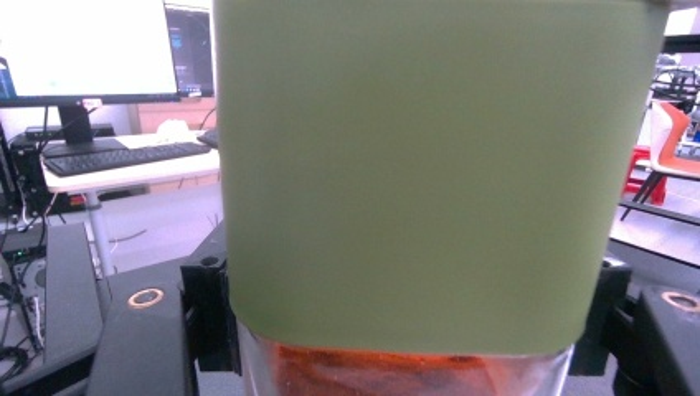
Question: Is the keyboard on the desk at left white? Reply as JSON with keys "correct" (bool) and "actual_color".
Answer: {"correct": false, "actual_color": "black"}

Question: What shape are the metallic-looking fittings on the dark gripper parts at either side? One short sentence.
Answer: They are round rings.

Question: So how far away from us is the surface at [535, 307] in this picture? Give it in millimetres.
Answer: About 60 millimetres.

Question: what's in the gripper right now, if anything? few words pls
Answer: a clear container with a green lid or sleeve

